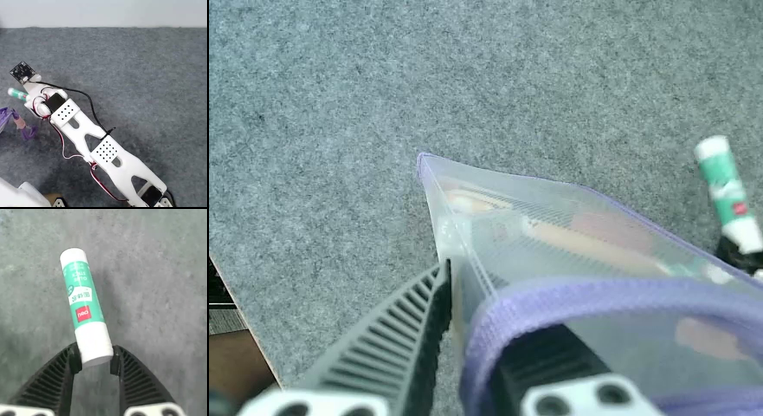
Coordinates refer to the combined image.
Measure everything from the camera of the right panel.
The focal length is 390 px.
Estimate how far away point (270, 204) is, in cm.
28.5
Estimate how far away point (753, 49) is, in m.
0.330
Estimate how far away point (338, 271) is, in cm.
28.0
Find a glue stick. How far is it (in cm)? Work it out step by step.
Position in the image: (728, 192)
Endpoints: (707, 138), (749, 253)
Apparent size = √((749 − 707)² + (253 − 138)²) = 122 px
Real size ≈ 8.7 cm
Depth = focal length × real size / apparent size = 390 × 8.7 / 122 = 27.8 cm
